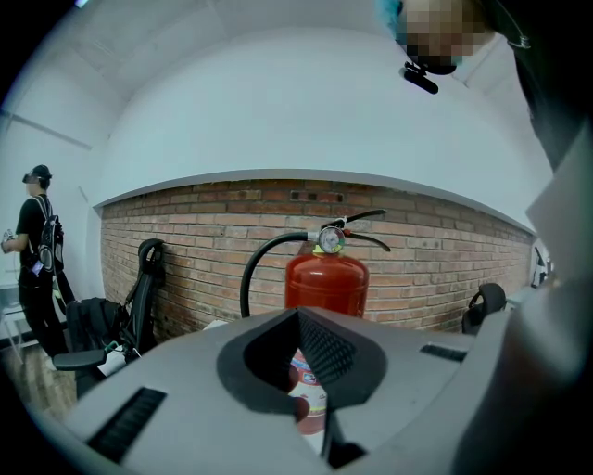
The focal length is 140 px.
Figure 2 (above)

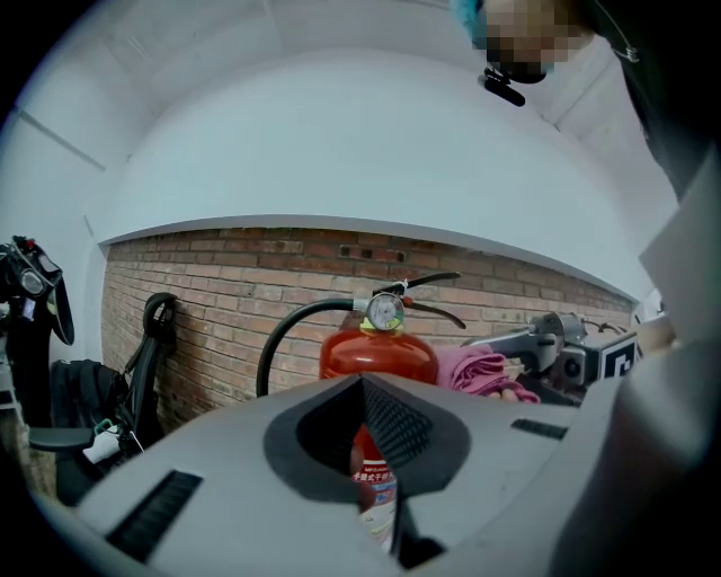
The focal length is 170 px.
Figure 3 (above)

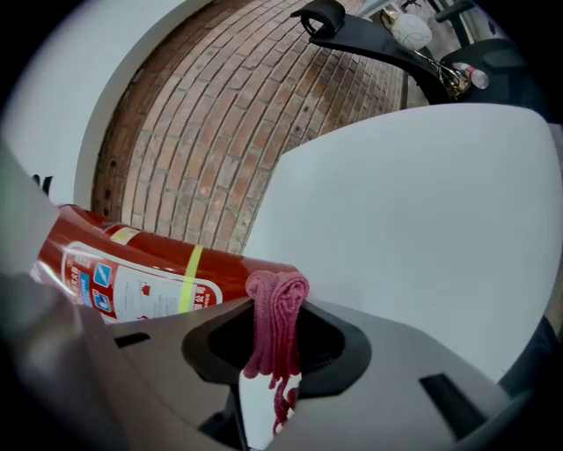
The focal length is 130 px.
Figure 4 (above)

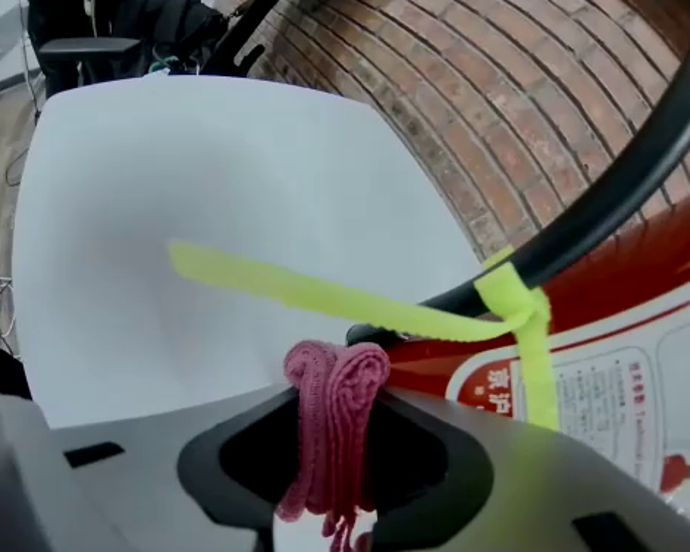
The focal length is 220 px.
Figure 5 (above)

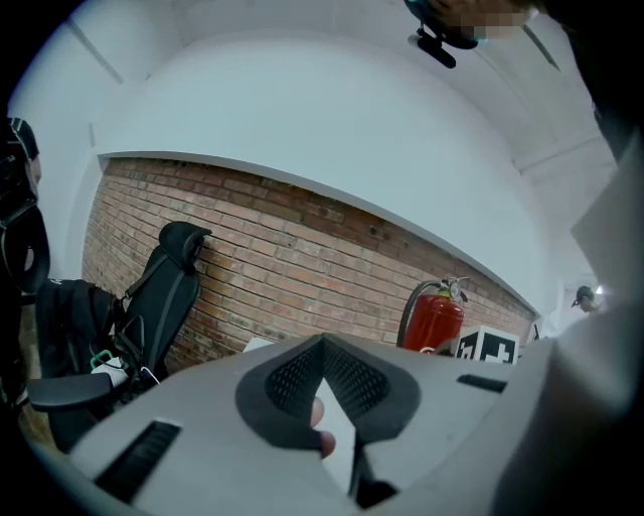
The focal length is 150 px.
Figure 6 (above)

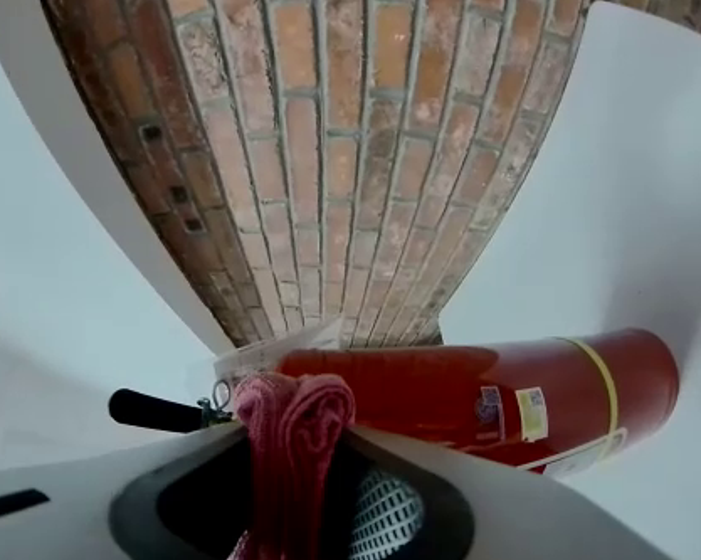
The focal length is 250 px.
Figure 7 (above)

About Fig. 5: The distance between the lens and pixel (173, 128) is 17 cm.
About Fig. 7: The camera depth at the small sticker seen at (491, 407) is 14 cm.
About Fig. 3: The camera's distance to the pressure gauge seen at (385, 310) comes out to 16 cm.
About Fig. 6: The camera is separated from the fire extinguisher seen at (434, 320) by 28 cm.
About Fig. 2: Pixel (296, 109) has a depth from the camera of 45 cm.
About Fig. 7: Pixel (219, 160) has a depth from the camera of 36 cm.
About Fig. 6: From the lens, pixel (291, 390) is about 7 cm away.
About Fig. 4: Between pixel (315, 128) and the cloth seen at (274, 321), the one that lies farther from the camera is pixel (315, 128).
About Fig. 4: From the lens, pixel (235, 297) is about 13 cm away.
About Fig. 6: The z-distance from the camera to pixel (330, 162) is 52 cm.
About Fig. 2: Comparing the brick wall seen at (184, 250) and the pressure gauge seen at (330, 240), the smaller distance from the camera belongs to the pressure gauge.
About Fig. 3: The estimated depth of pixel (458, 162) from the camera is 46 cm.
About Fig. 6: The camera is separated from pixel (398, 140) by 55 cm.
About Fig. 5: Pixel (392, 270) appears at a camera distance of 26 cm.
